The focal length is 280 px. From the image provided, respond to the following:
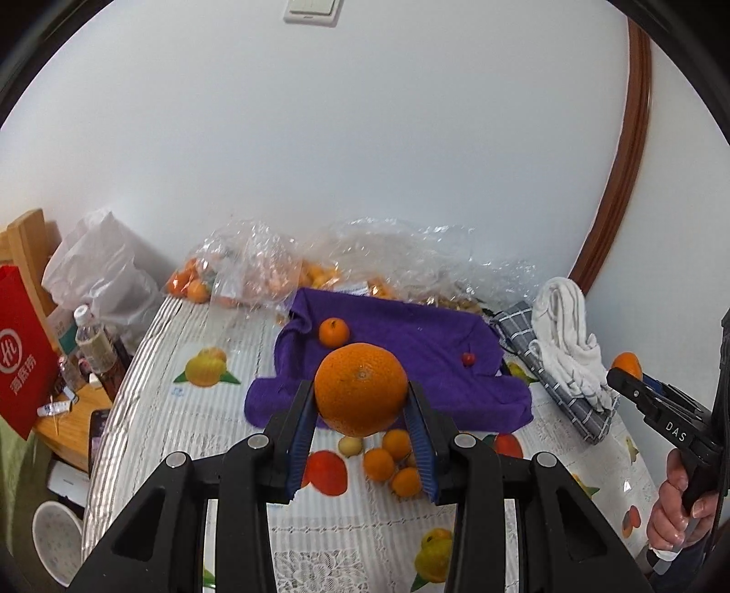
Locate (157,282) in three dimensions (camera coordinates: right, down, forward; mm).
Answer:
(-459, -76, 509)

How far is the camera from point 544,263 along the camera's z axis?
60.3cm

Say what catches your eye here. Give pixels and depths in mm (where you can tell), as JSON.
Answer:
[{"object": "red bag", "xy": [20, 360]}, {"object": "small red fruit", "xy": [468, 359], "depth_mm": 406}, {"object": "purple towel", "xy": [410, 347], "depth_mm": 423}]

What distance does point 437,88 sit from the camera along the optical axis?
34.9cm

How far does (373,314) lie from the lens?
0.451 metres

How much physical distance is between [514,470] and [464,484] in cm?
1.8

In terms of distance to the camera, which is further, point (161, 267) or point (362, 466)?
point (161, 267)

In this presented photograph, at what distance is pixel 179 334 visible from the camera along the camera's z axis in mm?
338

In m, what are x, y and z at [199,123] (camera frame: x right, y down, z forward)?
(-0.276, -0.331, 0.336)

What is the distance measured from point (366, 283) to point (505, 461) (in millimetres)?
415

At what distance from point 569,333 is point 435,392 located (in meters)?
0.292

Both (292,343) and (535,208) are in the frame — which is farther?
(535,208)

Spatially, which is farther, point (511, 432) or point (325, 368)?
point (511, 432)

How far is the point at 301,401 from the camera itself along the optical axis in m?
0.099

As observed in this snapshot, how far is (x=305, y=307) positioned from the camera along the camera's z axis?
396 mm

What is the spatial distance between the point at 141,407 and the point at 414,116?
0.583m

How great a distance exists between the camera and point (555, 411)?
1.234 ft

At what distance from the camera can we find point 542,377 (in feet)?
1.355
